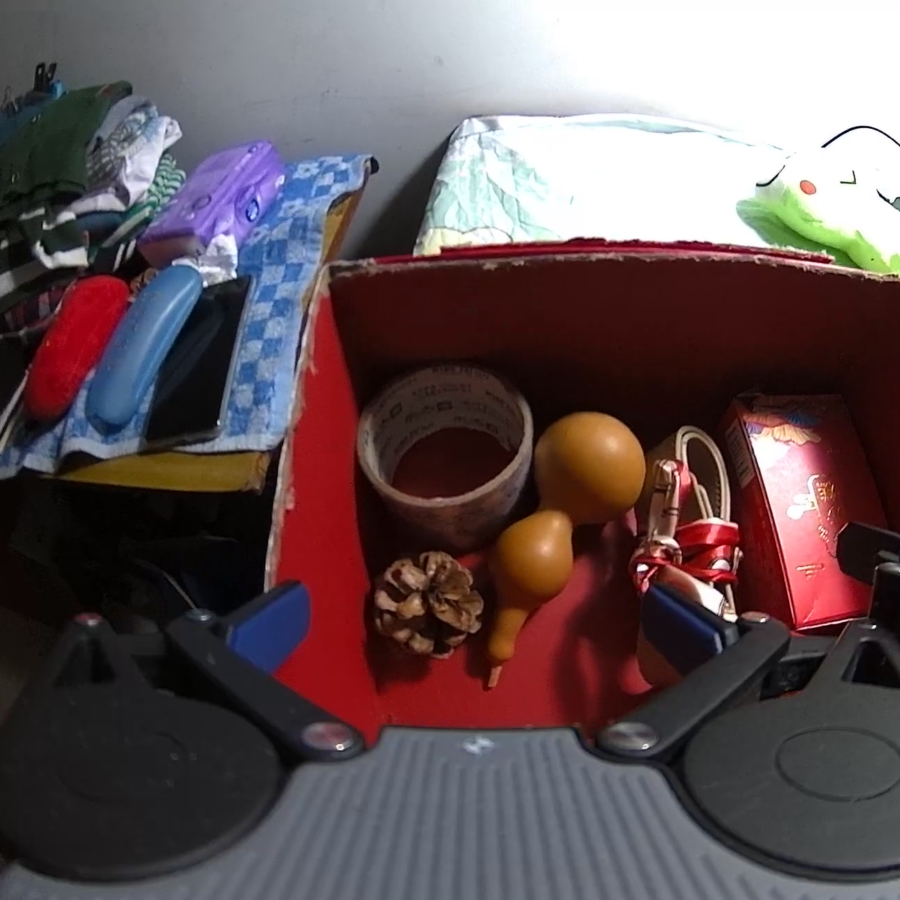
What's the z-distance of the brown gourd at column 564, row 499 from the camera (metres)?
0.238m.

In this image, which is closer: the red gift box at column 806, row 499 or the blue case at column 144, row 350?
The red gift box.

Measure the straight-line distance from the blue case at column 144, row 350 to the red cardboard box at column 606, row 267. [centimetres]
35.3cm.

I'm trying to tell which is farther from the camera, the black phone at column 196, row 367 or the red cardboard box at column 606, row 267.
The black phone.

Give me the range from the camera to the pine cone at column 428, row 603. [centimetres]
22.1cm.

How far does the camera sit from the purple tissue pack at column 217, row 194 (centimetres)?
39.3cm.

